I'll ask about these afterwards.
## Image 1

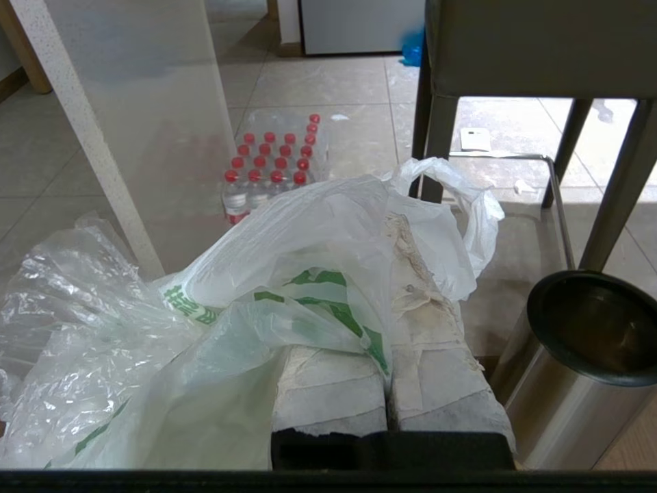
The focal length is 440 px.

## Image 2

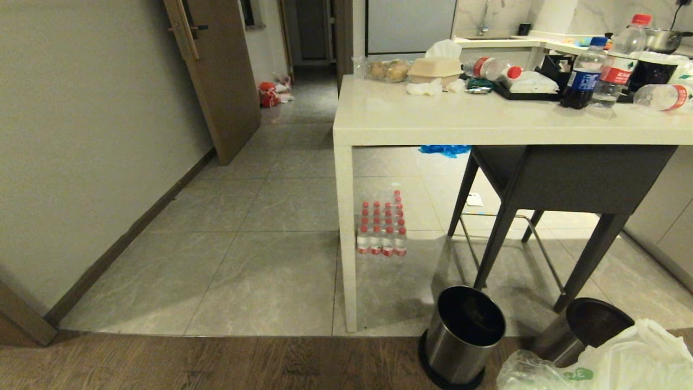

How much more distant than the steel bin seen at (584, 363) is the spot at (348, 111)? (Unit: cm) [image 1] Approximately 123.2 centimetres.
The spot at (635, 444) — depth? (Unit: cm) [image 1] Approximately 82.6 centimetres.
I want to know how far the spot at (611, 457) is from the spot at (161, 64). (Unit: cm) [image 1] Approximately 113.1 centimetres.
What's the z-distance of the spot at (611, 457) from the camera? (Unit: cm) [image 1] Approximately 80.6 centimetres.
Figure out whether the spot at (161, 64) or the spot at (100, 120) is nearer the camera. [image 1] The spot at (100, 120).
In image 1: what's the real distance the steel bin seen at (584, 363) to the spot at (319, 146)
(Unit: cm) Approximately 94.6 centimetres.
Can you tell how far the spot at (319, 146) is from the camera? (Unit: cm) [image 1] Approximately 133.9 centimetres.
